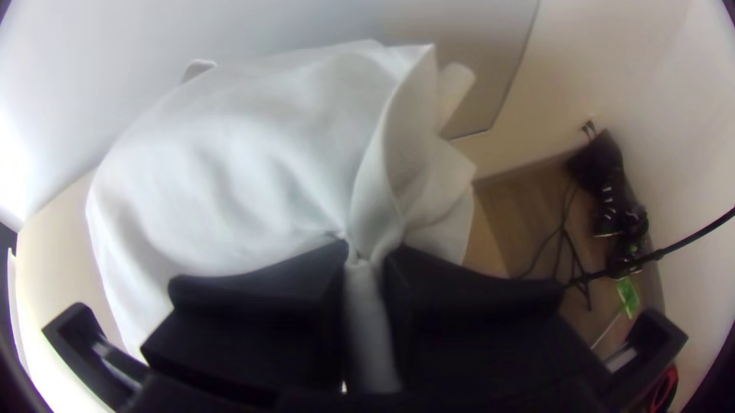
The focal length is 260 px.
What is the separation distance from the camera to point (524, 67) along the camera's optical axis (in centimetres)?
44.8

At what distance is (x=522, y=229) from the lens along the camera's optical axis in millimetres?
938

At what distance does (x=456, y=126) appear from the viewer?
589 mm

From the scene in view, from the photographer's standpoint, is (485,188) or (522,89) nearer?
(522,89)

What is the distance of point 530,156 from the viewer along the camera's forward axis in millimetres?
874

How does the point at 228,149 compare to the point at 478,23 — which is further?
the point at 478,23

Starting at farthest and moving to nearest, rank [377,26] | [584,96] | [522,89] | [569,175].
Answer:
1. [569,175]
2. [584,96]
3. [522,89]
4. [377,26]

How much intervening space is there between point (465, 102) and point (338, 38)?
12.47 inches

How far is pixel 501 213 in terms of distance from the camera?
0.973 meters

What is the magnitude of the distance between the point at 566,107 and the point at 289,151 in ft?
2.744

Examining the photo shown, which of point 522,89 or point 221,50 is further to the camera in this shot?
point 522,89

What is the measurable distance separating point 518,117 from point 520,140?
0.492ft

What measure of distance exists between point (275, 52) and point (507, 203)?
3.336ft

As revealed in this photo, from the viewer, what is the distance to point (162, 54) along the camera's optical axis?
24.0 cm

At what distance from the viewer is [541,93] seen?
0.539 metres

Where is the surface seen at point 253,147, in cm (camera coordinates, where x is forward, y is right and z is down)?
(14.0, -6.6, -1.6)

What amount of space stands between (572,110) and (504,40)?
495mm

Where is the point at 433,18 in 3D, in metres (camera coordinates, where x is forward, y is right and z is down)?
(0.321, 0.094, -0.225)

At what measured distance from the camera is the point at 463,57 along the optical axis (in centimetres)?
40.0

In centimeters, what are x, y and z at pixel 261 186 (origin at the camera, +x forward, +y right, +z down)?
(13.7, -5.9, 0.6)

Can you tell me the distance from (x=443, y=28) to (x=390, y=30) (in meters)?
0.085

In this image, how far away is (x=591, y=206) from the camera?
3.074 feet

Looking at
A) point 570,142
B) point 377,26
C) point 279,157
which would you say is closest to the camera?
point 279,157
